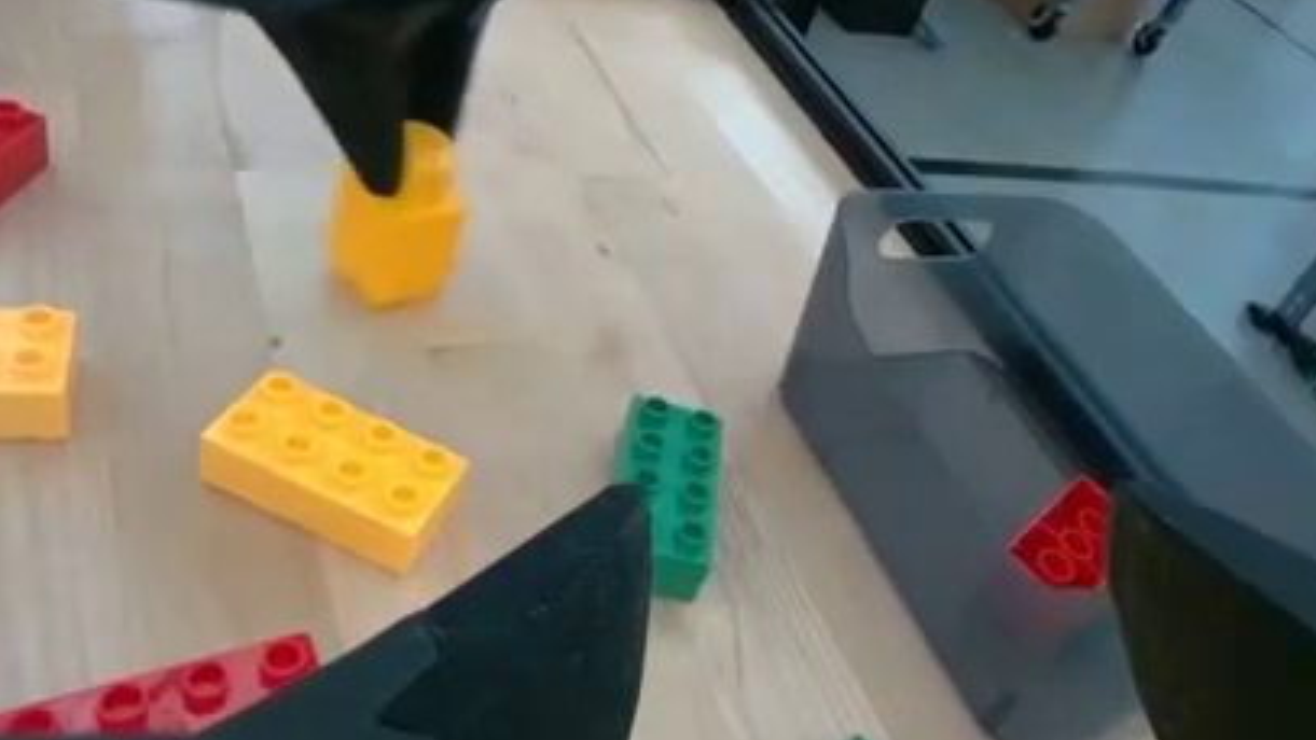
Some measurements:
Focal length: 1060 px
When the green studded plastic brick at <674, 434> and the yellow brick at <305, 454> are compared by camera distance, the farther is the green studded plastic brick.
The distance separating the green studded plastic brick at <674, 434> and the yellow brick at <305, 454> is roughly four inches.
